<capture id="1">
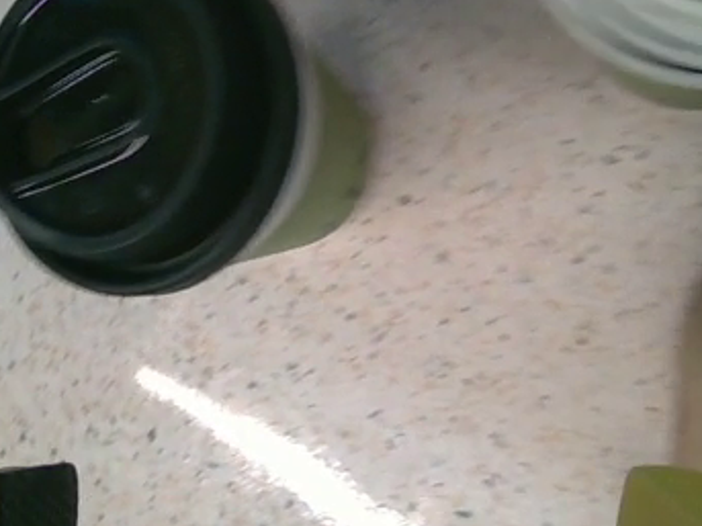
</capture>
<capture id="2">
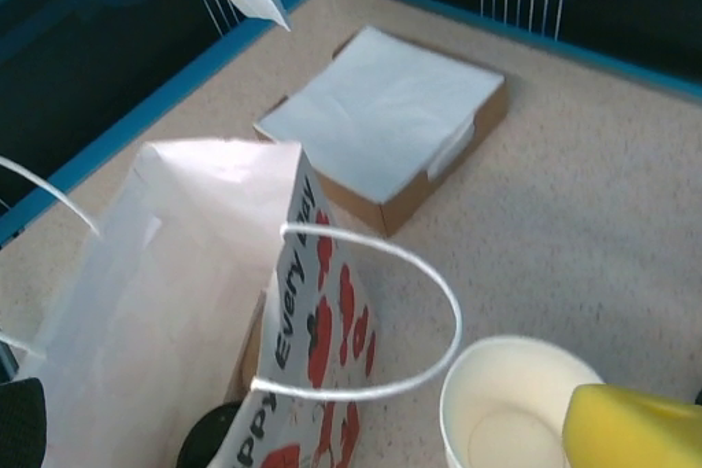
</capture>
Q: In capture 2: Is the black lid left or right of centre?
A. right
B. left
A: B
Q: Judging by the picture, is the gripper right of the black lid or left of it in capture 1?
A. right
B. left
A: A
